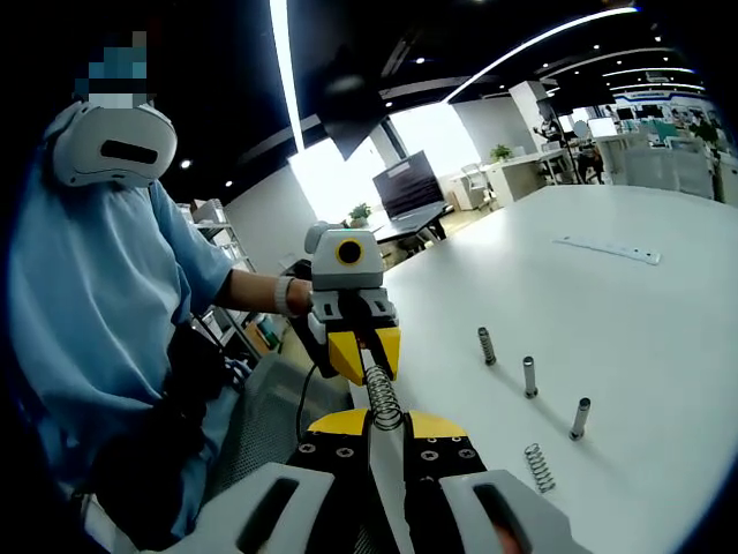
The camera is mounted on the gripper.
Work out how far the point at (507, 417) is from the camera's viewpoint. roughly 9 inches
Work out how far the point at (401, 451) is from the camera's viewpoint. roughly 10 inches
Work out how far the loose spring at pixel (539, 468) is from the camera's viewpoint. roughly 6 inches
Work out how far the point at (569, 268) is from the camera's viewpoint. roughly 15 inches
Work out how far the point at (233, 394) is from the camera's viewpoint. roughly 9 inches
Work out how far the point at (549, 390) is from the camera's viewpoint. roughly 8 inches
